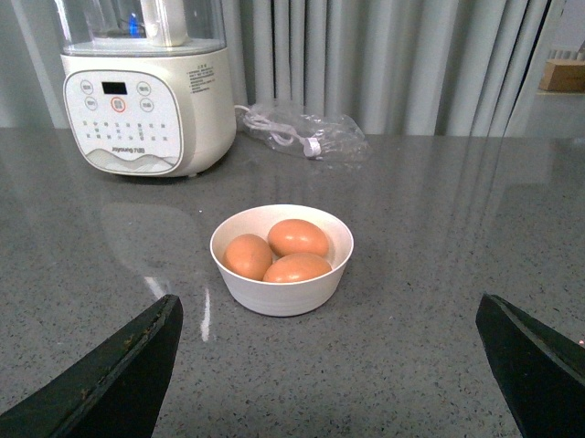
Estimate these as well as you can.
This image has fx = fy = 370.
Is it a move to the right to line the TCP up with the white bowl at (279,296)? Nope.
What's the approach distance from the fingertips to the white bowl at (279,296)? 12.6 centimetres.
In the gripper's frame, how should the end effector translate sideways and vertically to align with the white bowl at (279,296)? 1.8 centimetres left and 10.7 centimetres down.
